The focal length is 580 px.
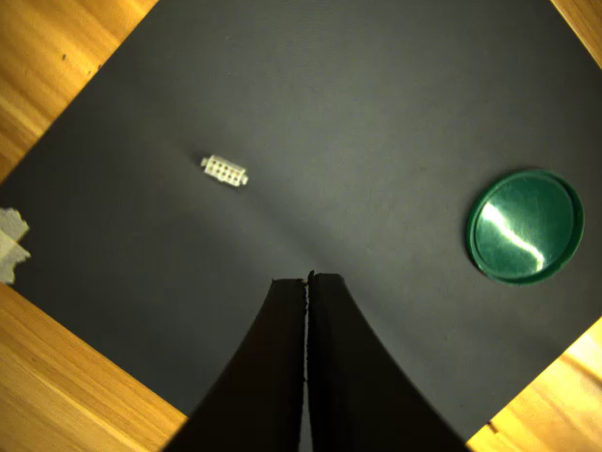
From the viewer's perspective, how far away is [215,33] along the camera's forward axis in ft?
1.04

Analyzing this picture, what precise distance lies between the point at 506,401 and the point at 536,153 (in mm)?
159

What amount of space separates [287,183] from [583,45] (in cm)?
18.7

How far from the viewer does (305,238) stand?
13.73 inches

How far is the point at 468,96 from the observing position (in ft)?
1.13

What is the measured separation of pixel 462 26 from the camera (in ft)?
1.11

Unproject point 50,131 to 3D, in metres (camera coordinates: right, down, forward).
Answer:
(-0.135, -0.051, 0.319)

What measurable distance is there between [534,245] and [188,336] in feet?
0.71

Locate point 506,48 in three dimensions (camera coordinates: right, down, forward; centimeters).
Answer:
(11.9, -10.3, 34.3)

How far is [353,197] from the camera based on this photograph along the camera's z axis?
13.69 inches

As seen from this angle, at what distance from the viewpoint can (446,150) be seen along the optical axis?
35.0cm

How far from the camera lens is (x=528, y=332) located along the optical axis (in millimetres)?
374

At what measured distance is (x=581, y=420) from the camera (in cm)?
38.3

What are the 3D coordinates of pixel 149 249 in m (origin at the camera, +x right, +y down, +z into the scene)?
(-0.088, 0.013, 0.340)

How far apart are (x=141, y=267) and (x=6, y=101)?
11.3 centimetres

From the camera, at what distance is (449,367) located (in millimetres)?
374

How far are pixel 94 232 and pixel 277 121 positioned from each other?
0.398 feet

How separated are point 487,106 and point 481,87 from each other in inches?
0.47
